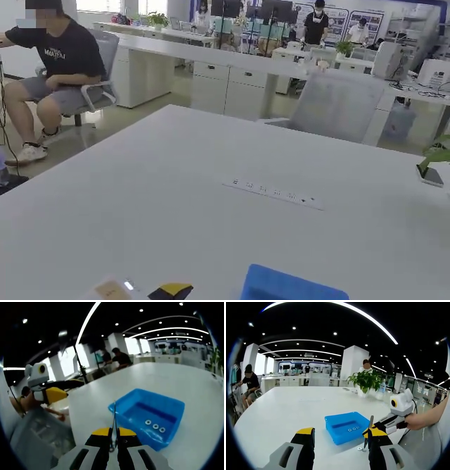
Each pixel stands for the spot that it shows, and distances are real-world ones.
Euclidean distance the spot at pixel (116,363) to the spot at pixel (122,347)	1.0 metres
the spot at pixel (85,357) z distance from camera	3.6 metres
excess range of the spot at pixel (116,363) relative to the spot at pixel (61,397)	4.0 metres
the spot at pixel (119,342) camera range	3.2 metres
the spot at pixel (122,347) range from camera	3.4 metres
the spot at pixel (160,390) depth	0.3 metres
the spot at pixel (160,390) to the spot at pixel (71,447) dist	0.4 metres
